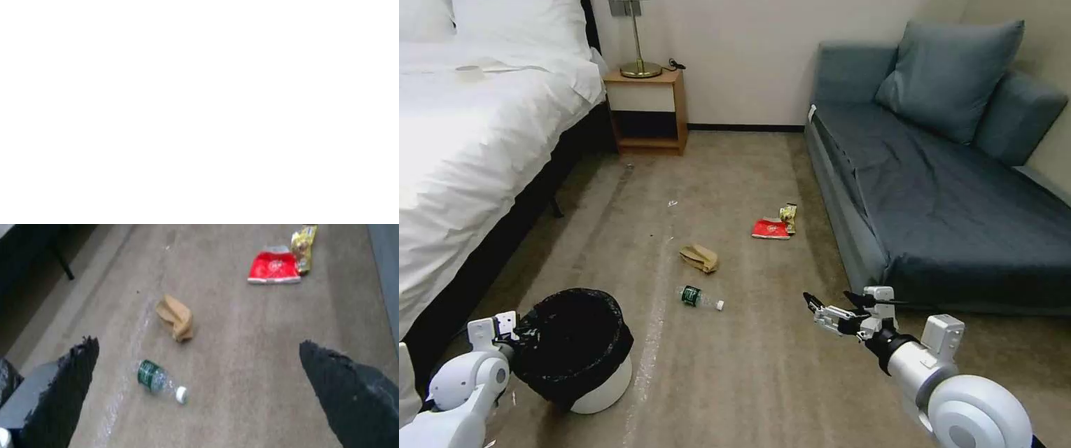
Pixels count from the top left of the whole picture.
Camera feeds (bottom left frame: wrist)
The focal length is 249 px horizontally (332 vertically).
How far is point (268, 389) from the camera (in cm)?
63.3
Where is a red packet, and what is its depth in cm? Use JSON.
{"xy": [273, 266], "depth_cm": 84.0}
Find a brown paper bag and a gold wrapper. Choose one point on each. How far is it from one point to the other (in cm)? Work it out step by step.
Brown paper bag: at (175, 317), depth ≈ 80.1 cm
Gold wrapper: at (304, 245), depth ≈ 87.9 cm
Offset across the image ≈ 49.8 cm
Depth offset = 87.9 − 80.1 = 7.8 cm
Distance = √(offset across the image² + depth offset²) = √(49.8² + 7.8²) = 50.4 cm
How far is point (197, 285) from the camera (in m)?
0.959
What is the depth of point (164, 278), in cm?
104.9
